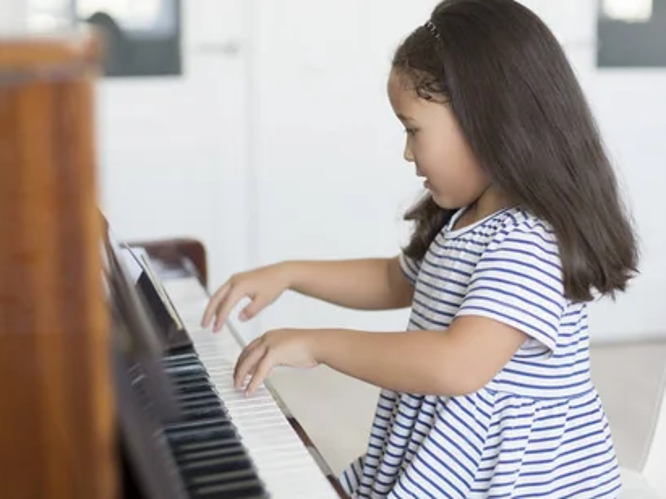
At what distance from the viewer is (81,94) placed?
667 millimetres

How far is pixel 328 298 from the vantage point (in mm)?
1767

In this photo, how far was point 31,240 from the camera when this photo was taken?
690 millimetres

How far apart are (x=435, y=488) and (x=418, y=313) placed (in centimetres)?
24

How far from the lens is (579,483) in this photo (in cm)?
140

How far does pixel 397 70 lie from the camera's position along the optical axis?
1.45m

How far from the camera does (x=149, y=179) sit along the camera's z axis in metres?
3.85

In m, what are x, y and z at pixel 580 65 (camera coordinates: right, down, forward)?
(0.77, -0.57, 4.10)

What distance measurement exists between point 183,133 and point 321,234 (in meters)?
0.51

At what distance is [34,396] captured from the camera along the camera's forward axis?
28.0 inches

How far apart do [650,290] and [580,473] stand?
9.81 feet

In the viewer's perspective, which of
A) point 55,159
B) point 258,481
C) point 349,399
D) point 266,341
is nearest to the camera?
point 55,159

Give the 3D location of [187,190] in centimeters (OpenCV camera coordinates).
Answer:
(-42, -17, 387)

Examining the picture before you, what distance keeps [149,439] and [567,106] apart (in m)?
0.76

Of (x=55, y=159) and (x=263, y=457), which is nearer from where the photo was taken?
(x=55, y=159)

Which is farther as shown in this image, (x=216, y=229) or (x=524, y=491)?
(x=216, y=229)

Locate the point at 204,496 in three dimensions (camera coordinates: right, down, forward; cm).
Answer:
(-10, 19, 101)

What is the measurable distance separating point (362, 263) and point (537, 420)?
44 cm

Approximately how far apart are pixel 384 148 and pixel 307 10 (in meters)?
0.47

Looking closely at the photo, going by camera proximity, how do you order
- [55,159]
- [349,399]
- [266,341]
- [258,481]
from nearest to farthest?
[55,159]
[258,481]
[266,341]
[349,399]

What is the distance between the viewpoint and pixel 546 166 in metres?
1.40

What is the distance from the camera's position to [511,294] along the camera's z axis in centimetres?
131

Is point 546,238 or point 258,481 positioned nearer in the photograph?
point 258,481
